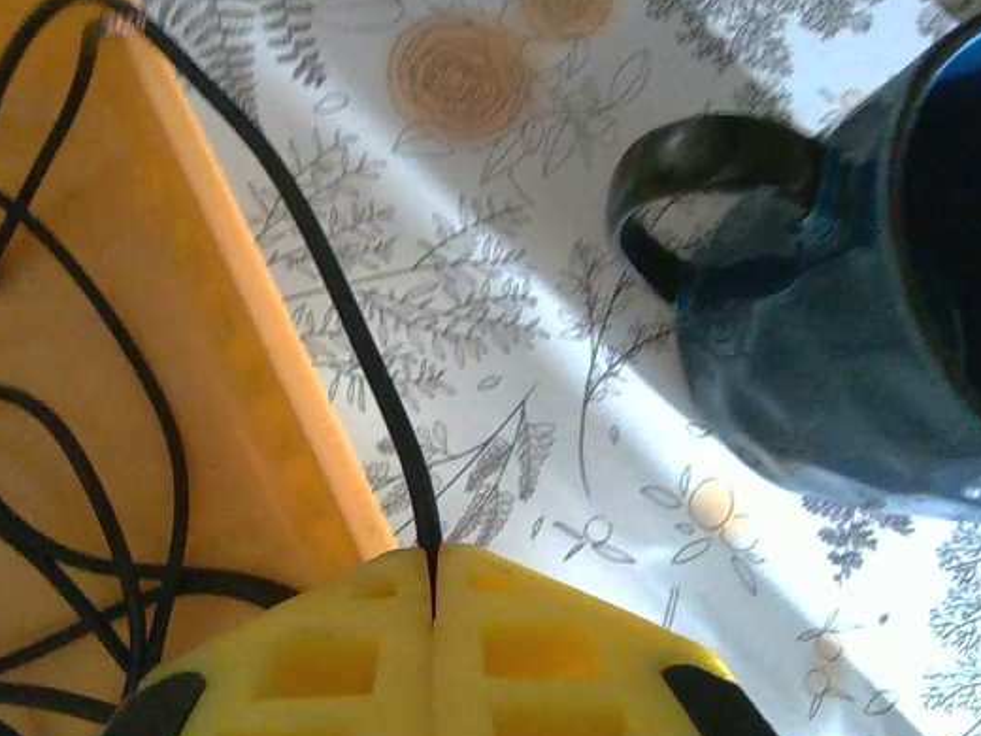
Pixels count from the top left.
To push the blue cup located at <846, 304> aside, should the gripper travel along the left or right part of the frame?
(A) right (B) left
A

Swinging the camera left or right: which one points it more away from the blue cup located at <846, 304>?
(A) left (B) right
A

